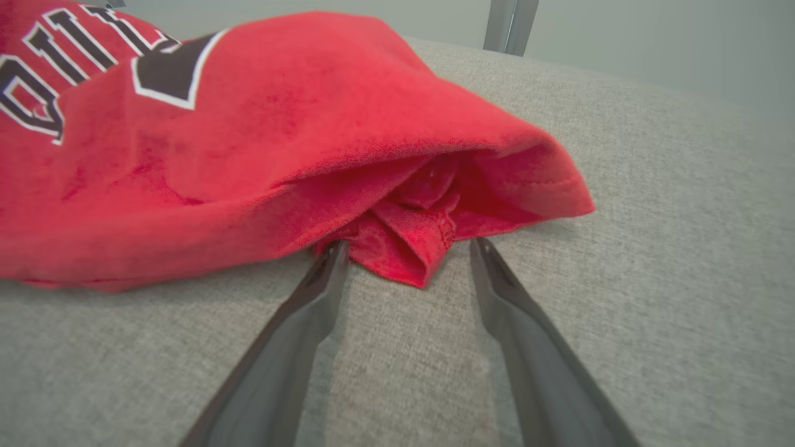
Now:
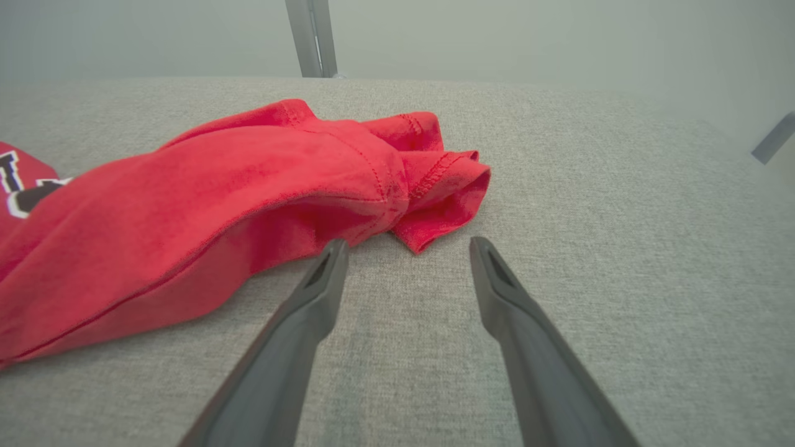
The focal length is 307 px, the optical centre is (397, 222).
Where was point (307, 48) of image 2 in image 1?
[500, 22]
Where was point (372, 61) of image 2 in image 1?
[574, 48]
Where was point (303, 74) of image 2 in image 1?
[483, 51]
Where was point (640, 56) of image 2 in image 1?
out of view
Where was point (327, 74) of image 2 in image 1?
[509, 52]
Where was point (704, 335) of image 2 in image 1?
out of view
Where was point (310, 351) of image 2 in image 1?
on the gripper
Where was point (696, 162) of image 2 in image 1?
out of view
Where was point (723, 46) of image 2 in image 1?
out of view
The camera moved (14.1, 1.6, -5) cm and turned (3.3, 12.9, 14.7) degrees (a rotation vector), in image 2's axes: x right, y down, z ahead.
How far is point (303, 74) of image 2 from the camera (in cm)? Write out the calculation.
Match in image 1: (483, 51)
Lens distortion: small
Without the rotation = (483, 51) rotated by (-3.3, -12.9, -14.7) degrees = (370, 70)
Parallax in x = 370 − 303 = 67 px
Pixels from centre = 370 − 397 = -27 px
Depth = (focal length × move right − pixels from centre × move ahead) ÷ parallax = (307 × 14.1 − (-27) × (-5)) ÷ 67 = (4328.7 − 135) ÷ 67 = 4193.7 ÷ 67 = 62.6 cm
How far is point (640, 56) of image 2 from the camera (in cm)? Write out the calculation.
Match in image 1: out of view, so can't triangulate
Depth ≈ 53.1 cm
